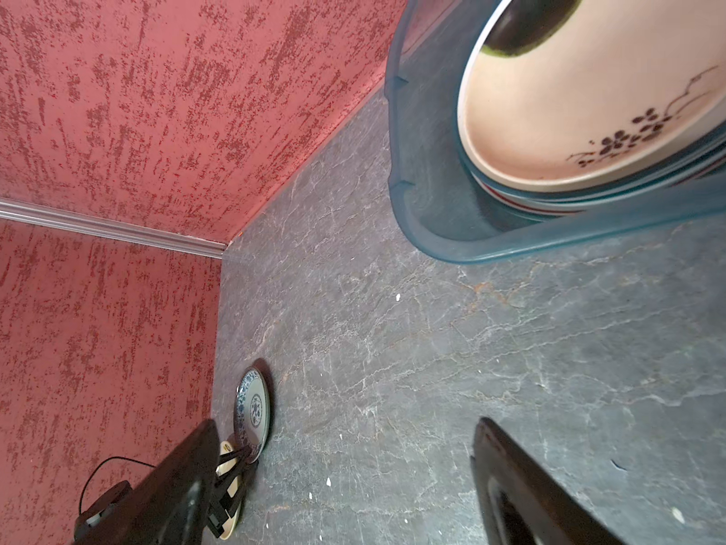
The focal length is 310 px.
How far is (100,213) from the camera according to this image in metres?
0.70

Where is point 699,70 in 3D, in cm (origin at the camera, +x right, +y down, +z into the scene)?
(17.7, -10.0, 17.3)

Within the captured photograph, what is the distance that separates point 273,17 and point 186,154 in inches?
12.13

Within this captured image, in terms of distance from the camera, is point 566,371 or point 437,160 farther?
point 437,160

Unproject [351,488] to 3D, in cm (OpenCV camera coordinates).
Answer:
(-1.5, 23.4, 36.1)

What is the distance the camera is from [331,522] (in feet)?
1.24

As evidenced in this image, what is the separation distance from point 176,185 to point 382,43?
50.3 centimetres

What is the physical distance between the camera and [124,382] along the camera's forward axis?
2.286ft

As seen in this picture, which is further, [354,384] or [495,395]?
[354,384]

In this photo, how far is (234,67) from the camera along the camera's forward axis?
0.41m

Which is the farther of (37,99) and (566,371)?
(37,99)

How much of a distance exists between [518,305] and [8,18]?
0.61 meters

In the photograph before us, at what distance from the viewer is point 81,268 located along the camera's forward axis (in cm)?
69.4

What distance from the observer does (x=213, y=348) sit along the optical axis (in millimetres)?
856

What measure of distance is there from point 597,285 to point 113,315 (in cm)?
92.7

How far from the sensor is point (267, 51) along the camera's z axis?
0.39 metres

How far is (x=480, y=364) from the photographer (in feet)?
0.89
